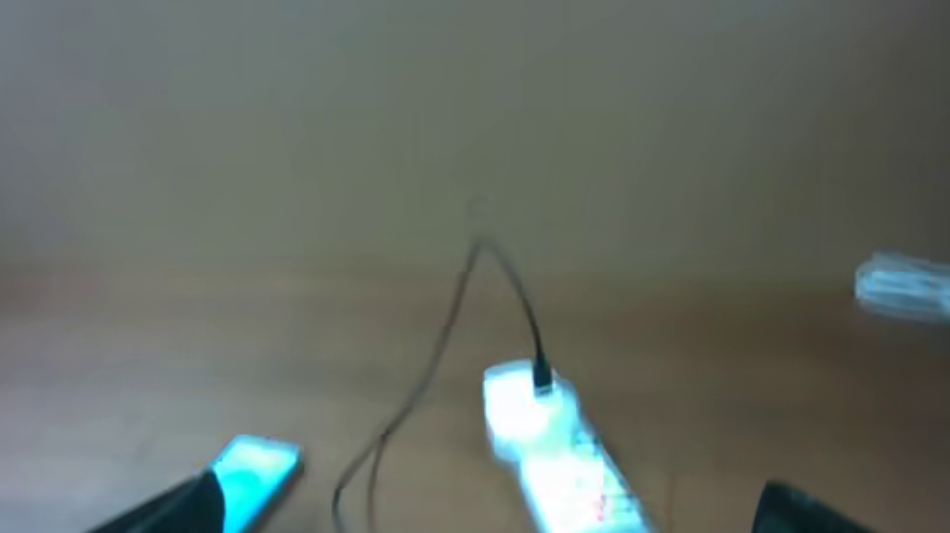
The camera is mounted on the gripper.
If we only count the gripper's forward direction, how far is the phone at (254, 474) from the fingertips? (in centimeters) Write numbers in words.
Twenty-six centimetres

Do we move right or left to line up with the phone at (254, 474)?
Left

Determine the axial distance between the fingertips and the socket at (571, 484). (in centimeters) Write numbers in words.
Twenty-three centimetres

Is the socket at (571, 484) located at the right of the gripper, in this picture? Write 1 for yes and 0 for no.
1

